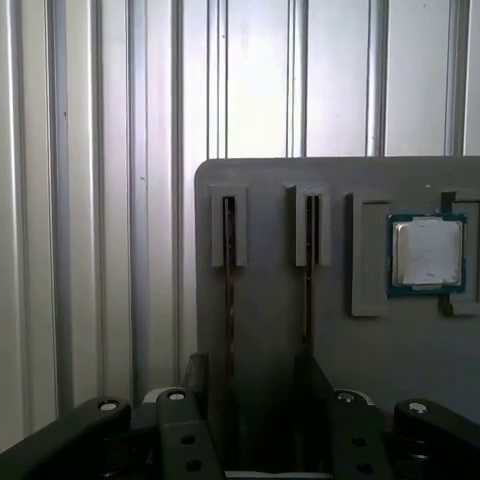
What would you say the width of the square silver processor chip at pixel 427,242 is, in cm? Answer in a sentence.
Edge to edge, the square silver processor chip at pixel 427,242 spans 3.2 centimetres.
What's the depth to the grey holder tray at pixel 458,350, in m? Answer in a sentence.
From the lens, the grey holder tray at pixel 458,350 is about 0.193 metres away.
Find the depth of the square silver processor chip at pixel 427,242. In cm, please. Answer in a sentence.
The camera is separated from the square silver processor chip at pixel 427,242 by 17.8 centimetres.
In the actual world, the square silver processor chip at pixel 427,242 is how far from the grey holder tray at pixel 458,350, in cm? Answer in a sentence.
The 3D distance between the square silver processor chip at pixel 427,242 and the grey holder tray at pixel 458,350 comes to 6.0 centimetres.
